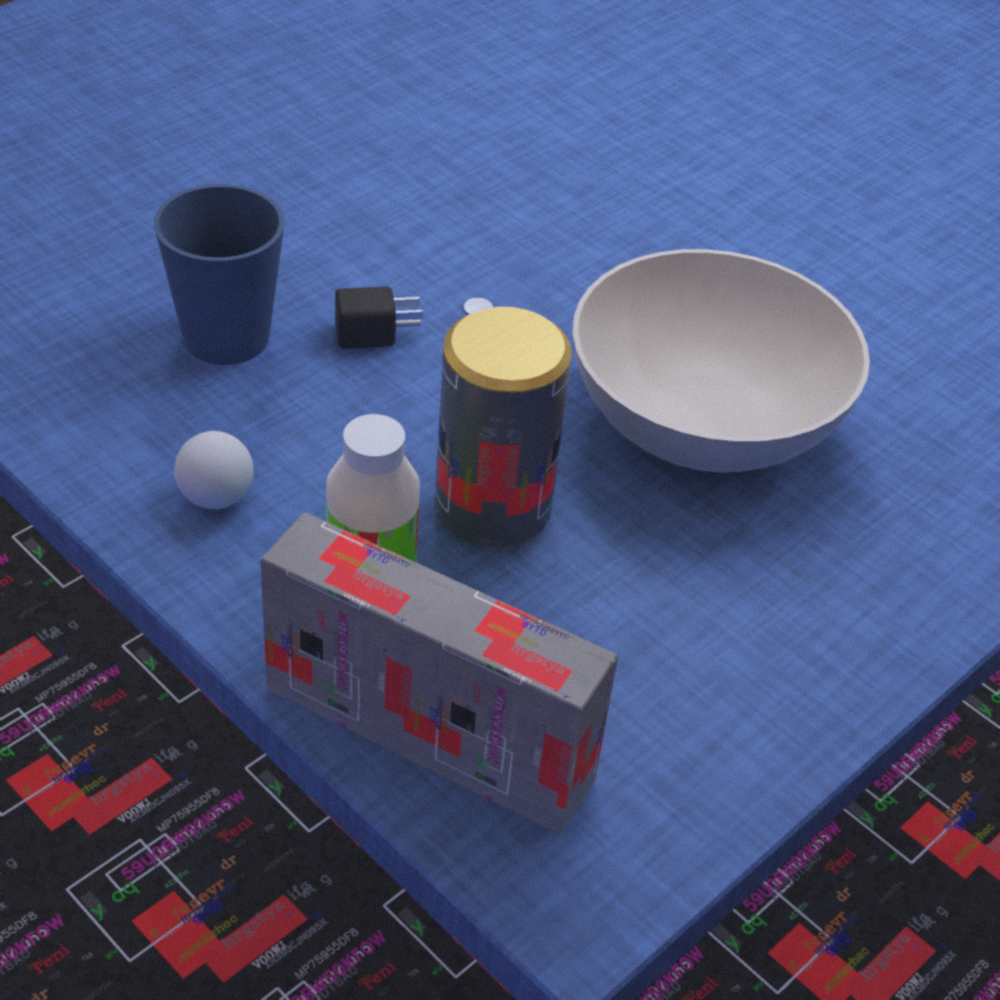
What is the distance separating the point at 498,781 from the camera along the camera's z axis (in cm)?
79.5

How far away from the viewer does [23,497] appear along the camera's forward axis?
94.2 cm

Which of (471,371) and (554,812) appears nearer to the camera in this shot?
(554,812)

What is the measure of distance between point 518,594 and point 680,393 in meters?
0.193

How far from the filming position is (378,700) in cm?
80.3

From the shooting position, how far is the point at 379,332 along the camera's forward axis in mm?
1029

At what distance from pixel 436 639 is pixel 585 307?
30.6 centimetres

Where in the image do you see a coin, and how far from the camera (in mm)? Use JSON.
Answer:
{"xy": [476, 305], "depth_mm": 1073}

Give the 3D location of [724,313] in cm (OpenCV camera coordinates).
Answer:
(13.9, -11.6, 104.4)

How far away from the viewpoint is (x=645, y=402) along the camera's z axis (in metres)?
1.015

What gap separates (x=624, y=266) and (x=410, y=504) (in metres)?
0.255

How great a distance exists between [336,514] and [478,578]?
0.343ft

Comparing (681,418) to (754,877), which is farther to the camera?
(681,418)

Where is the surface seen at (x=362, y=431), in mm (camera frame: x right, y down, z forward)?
(-67, -34, 826)

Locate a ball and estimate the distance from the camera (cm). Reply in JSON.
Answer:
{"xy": [213, 470], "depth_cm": 90.4}

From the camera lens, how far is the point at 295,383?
101.2 cm

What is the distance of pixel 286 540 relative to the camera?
78.7 centimetres

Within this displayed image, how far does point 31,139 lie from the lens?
1173 mm

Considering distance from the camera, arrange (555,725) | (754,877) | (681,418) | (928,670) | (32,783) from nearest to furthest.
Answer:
(555,725), (754,877), (928,670), (681,418), (32,783)
